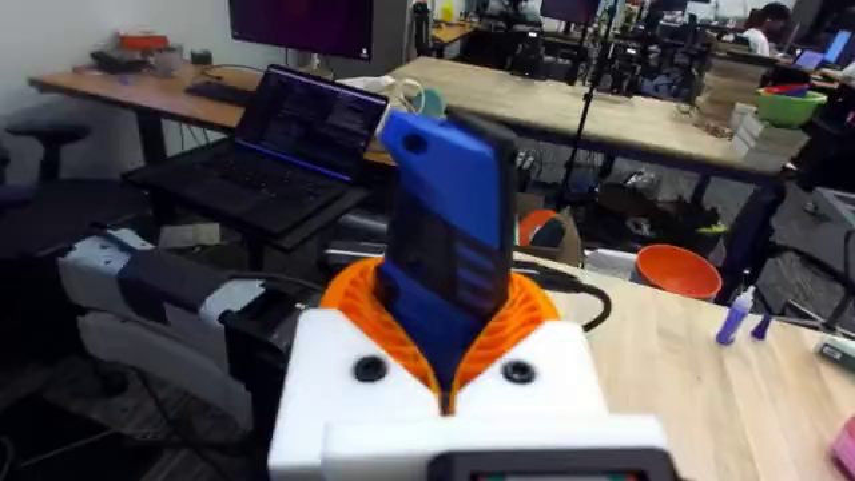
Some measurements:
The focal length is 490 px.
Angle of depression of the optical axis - 29°
